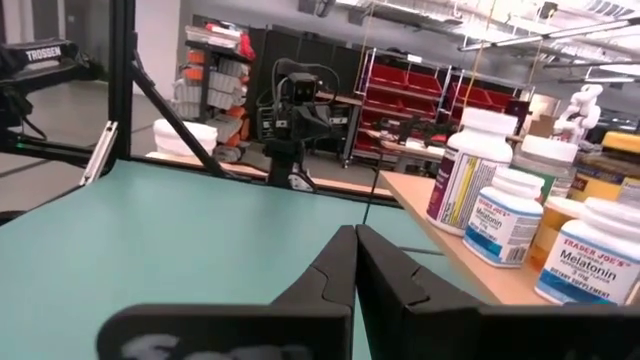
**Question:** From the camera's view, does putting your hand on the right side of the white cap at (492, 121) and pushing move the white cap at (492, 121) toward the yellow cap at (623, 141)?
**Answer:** no

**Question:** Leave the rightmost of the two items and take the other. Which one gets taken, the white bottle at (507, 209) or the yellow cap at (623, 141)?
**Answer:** the white bottle

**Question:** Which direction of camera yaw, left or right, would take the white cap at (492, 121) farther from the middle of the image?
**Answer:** left

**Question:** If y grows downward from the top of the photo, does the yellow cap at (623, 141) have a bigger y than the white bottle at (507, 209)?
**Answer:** no

